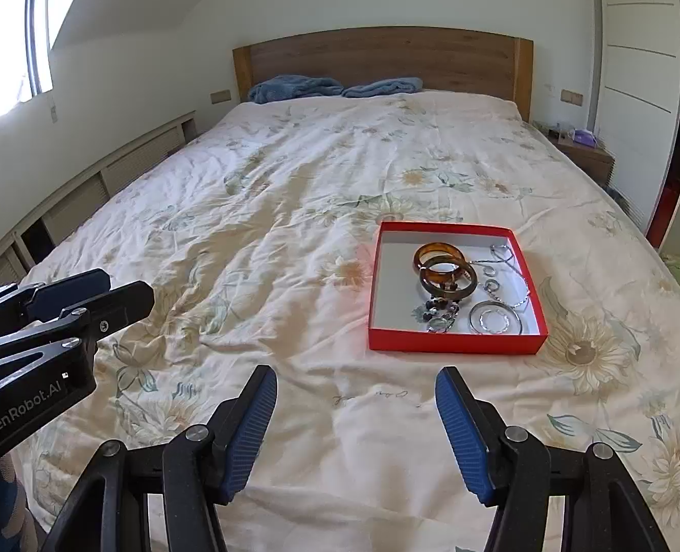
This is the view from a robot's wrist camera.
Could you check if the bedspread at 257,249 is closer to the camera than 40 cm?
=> No
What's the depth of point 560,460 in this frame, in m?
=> Depth: 0.060 m.
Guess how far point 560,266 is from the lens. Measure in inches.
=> The camera is 15.7 in from point 560,266.
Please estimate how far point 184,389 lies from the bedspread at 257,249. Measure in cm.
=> Close to 27.6 cm.
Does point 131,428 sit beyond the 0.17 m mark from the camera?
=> Yes
